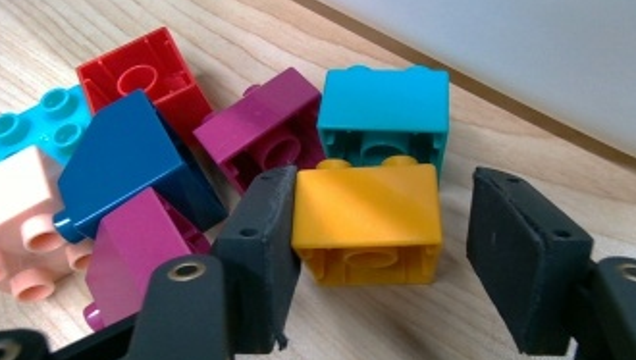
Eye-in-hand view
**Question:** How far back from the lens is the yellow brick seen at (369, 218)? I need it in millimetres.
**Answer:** 83 millimetres

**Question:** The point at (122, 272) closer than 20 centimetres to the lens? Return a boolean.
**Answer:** True

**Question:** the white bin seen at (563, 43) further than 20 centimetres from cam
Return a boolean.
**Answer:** False

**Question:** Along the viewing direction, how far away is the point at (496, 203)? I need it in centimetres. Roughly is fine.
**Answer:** 8 centimetres

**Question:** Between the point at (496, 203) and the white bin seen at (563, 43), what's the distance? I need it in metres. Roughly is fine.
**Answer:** 0.04 metres

